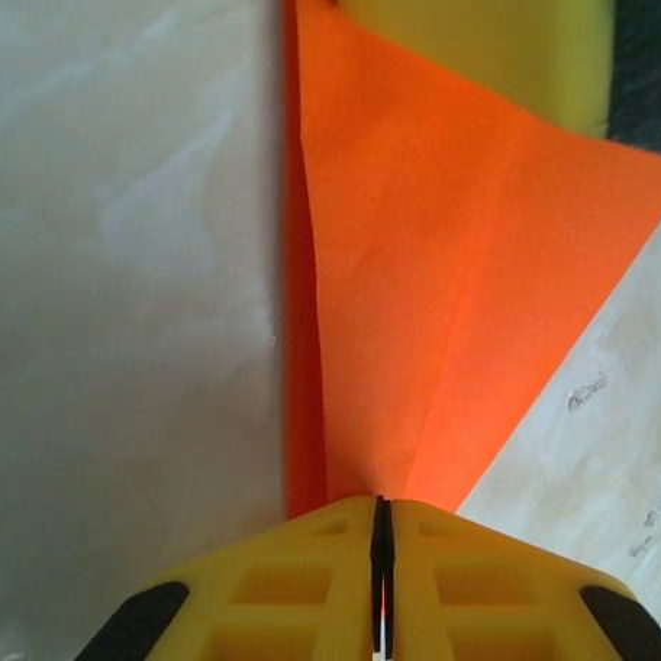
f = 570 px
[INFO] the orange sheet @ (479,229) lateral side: Right.
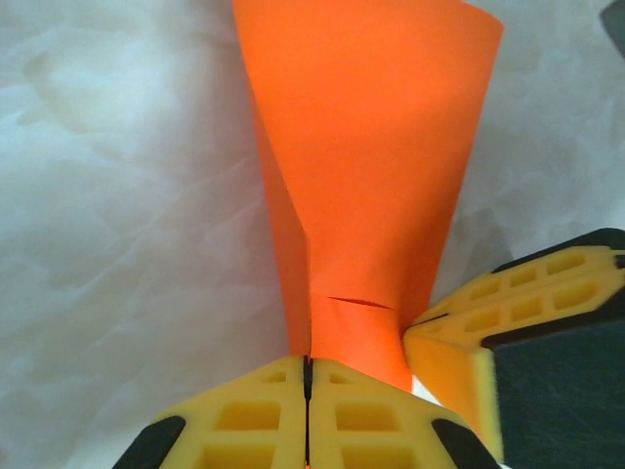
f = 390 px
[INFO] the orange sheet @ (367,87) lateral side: Right.
